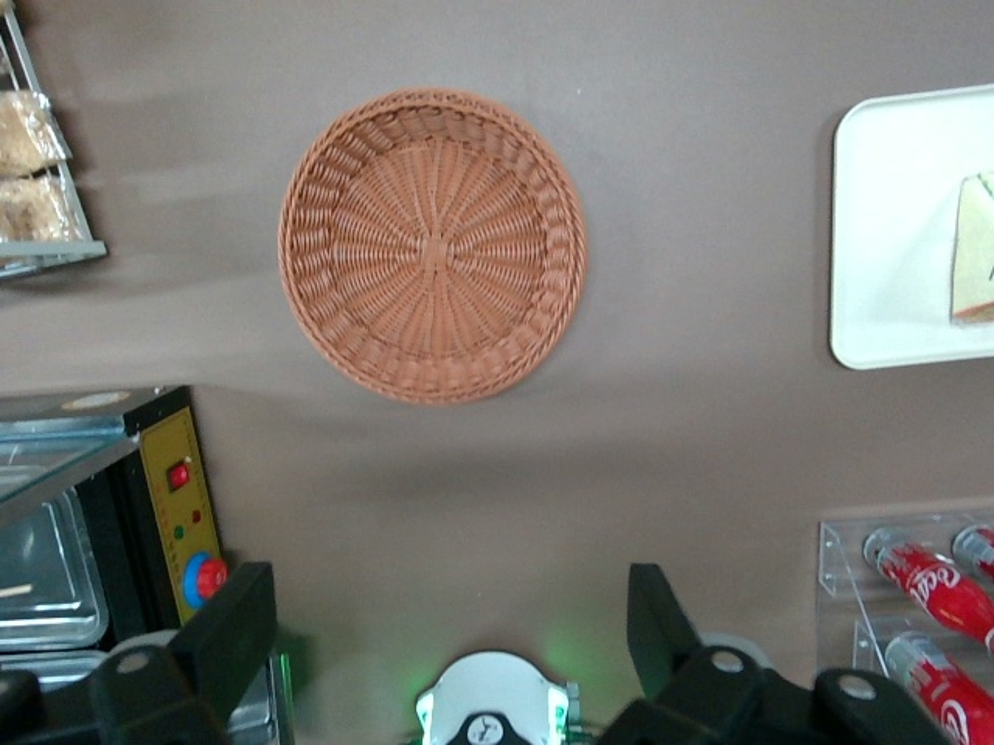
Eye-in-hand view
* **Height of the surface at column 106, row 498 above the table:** 5.3 inches
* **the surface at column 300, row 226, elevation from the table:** 1.3 inches
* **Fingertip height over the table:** 19.2 inches
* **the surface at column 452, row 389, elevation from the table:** 1.7 inches
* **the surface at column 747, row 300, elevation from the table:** 0.0 inches
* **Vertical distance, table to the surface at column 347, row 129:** 1.7 inches
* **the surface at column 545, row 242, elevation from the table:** 0.8 inches
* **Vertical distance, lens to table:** 24.9 inches
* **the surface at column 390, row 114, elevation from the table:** 1.6 inches
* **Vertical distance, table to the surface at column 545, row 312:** 1.4 inches
